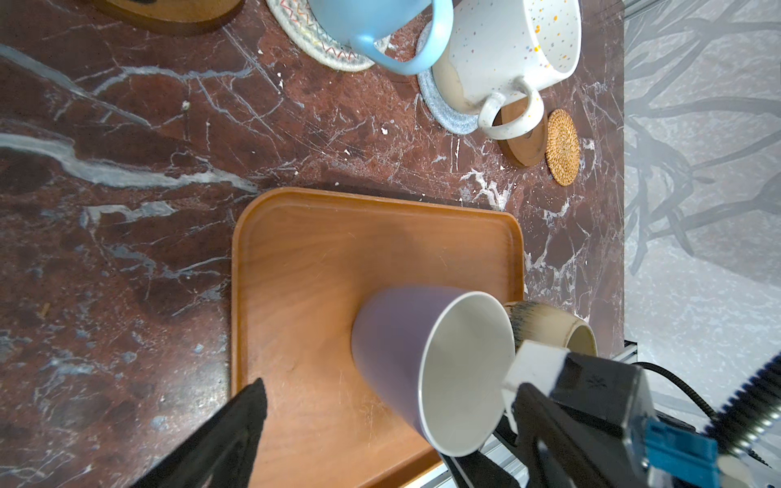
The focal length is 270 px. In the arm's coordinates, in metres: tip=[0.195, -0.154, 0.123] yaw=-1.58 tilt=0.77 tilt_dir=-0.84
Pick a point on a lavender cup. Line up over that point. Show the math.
Lavender cup: pixel (393, 351)
Where the gripper would land: (289, 328)
Error right in the picture: about 0.044 m
Error up in the picture: about -0.008 m
Picture right, in the arm's axes = (cos(yaw), sin(yaw)) = (cos(-1.58), sin(-1.58)) = (-0.009, -1.000)
Picture up, in the arm's axes = (-sin(yaw), cos(yaw)) = (1.000, -0.009)
Move = error right * picture right + error up * picture up = 0.044 * (-0.009, -1.000) + (-0.008) * (1.000, -0.009) = (-0.008, -0.044) m
New position = tip + move = (0.195, -0.154) + (-0.008, -0.044) = (0.187, -0.198) m
Distance to move = sqrt((-0.008)^2 + (-0.044)^2) = 0.045 m
Lined up already (within 0.02 m)? 0.045 >= 0.02, so no
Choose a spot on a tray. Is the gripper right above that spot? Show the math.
Tray: pixel (304, 261)
Where the gripper would land: (289, 328)
Error right in the picture: about 0.011 m
Error up in the picture: about 0.041 m
Picture right, in the arm's axes = (cos(yaw), sin(yaw)) = (cos(-1.58), sin(-1.58)) = (-0.009, -1.000)
Picture up, in the arm's axes = (-sin(yaw), cos(yaw)) = (1.000, -0.009)
Move = error right * picture right + error up * picture up = 0.011 * (-0.009, -1.000) + 0.041 * (1.000, -0.009) = (0.041, -0.011) m
New position = tip + move = (0.195, -0.154) + (0.041, -0.011) = (0.236, -0.165) m
Distance to move = sqrt(0.041^2 + (-0.011)^2) = 0.042 m
Lined up (within 0.02 m)? 0.042 >= 0.02, so no
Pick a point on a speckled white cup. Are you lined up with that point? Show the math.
Speckled white cup: pixel (507, 38)
Where the gripper would land: (289, 328)
Error right in the picture: about 0.123 m
Error up in the picture: about 0.187 m
Picture right, in the arm's axes = (cos(yaw), sin(yaw)) = (cos(-1.58), sin(-1.58)) = (-0.009, -1.000)
Picture up, in the arm's axes = (-sin(yaw), cos(yaw)) = (1.000, -0.009)
Move = error right * picture right + error up * picture up = 0.123 * (-0.009, -1.000) + 0.187 * (1.000, -0.009) = (0.186, -0.125) m
New position = tip + move = (0.195, -0.154) + (0.186, -0.125) = (0.381, -0.279) m
Distance to move = sqrt(0.186^2 + (-0.125)^2) = 0.224 m
Lined up (within 0.02 m)? 0.224 >= 0.02, so no
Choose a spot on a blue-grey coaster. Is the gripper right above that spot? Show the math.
Blue-grey coaster: pixel (443, 116)
Where the gripper would land: (289, 328)
Error right in the picture: about 0.144 m
Error up in the picture: about 0.170 m
Picture right, in the arm's axes = (cos(yaw), sin(yaw)) = (cos(-1.58), sin(-1.58)) = (-0.009, -1.000)
Picture up, in the arm's axes = (-sin(yaw), cos(yaw)) = (1.000, -0.009)
Move = error right * picture right + error up * picture up = 0.144 * (-0.009, -1.000) + 0.170 * (1.000, -0.009) = (0.169, -0.146) m
New position = tip + move = (0.195, -0.154) + (0.169, -0.146) = (0.364, -0.300) m
Distance to move = sqrt(0.169^2 + (-0.146)^2) = 0.223 m
Lined up (within 0.02 m)? 0.223 >= 0.02, so no
